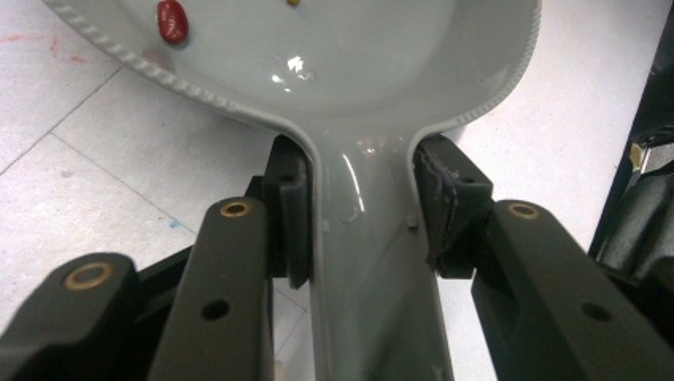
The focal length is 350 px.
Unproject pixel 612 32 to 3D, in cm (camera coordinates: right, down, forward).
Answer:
(16.6, -9.6, 20.7)

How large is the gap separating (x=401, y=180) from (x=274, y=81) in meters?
0.053

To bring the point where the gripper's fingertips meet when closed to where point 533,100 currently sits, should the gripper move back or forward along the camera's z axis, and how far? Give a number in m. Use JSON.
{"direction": "forward", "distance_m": 0.063}

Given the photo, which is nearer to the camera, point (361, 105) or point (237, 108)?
point (237, 108)

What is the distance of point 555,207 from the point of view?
0.536ft

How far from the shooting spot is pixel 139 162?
0.340 ft

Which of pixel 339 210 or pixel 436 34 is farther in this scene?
pixel 436 34

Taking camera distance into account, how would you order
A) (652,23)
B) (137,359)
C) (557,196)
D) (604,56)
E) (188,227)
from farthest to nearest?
(652,23) → (604,56) → (557,196) → (188,227) → (137,359)

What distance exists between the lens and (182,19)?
98 millimetres

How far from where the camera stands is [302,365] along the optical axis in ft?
0.363

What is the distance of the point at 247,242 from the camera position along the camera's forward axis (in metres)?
0.066

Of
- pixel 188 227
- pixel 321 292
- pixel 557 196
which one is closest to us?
pixel 321 292

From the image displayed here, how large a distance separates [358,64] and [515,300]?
0.093 metres

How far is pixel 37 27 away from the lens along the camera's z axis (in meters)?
0.100

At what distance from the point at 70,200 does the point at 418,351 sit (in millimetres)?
100

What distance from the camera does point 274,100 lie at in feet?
0.355

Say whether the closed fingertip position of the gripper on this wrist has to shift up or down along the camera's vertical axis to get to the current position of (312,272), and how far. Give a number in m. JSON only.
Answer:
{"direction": "down", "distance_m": 0.024}

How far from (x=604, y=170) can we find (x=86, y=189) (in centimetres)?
22.9

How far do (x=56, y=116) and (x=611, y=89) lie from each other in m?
0.259

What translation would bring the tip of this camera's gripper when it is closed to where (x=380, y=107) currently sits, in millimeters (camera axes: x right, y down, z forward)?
(10, -23, 8)

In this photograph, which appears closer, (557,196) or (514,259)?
(514,259)

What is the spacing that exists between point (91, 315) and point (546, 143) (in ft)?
0.613

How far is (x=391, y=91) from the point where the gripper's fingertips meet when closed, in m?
0.038

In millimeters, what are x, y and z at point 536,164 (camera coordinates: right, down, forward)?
(95, -13, 164)

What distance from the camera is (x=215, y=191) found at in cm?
11.0

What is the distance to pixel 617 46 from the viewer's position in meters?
0.206

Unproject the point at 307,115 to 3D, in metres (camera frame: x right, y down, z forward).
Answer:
(-0.009, -0.023, 0.105)
